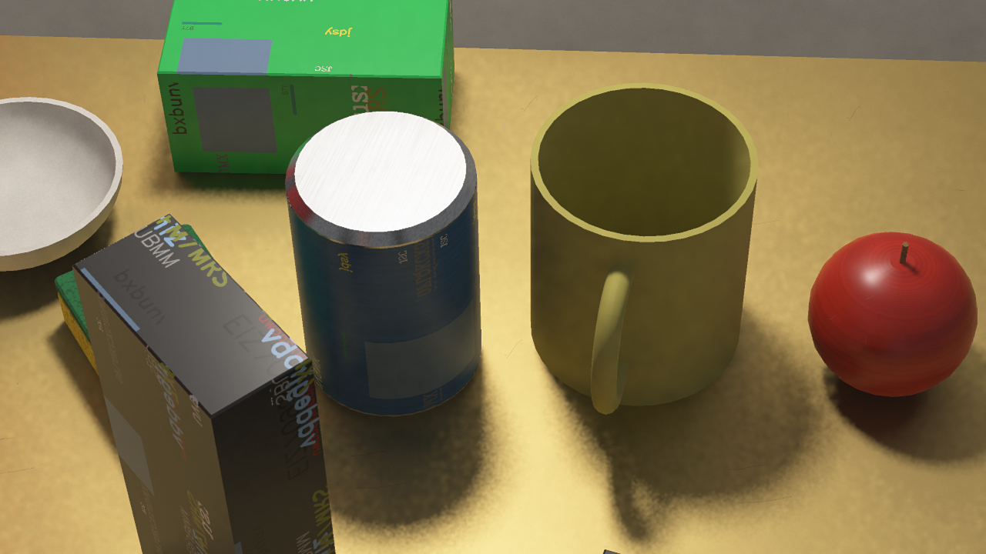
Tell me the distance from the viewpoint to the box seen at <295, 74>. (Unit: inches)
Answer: roughly 35.4 in
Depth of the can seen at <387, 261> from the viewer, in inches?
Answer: roughly 30.4 in
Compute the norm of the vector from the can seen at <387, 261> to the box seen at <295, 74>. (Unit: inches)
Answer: roughly 6.2 in
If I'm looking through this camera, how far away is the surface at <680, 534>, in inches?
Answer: roughly 31.7 in
